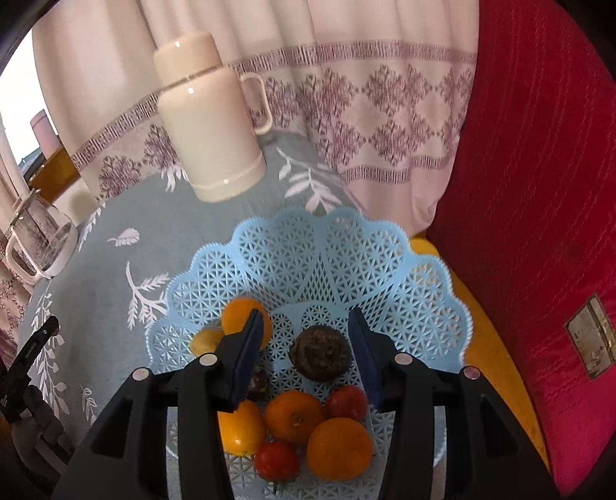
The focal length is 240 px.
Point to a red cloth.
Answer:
[539,192]

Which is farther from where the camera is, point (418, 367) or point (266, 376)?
point (266, 376)

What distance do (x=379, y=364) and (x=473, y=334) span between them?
974mm

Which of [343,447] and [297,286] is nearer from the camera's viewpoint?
[343,447]

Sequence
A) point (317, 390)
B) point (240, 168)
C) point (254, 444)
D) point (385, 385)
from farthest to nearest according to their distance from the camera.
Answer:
point (240, 168), point (317, 390), point (254, 444), point (385, 385)

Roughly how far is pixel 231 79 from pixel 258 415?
1.129 ft

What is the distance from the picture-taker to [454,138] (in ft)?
2.283

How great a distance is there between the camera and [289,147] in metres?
0.392

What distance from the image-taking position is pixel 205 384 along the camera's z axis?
0.062 metres

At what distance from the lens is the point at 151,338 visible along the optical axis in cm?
13.8

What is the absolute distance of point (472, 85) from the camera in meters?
0.542

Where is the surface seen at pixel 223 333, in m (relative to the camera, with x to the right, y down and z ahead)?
(-0.061, 0.059, 0.162)

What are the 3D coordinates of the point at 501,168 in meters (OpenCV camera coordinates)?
(0.675, -0.294, 0.569)

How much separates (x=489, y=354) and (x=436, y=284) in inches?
36.39

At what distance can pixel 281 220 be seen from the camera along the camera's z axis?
0.631 feet

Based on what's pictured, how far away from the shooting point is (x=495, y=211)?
2.124 feet

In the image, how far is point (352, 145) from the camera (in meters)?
0.643

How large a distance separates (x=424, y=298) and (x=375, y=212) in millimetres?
723
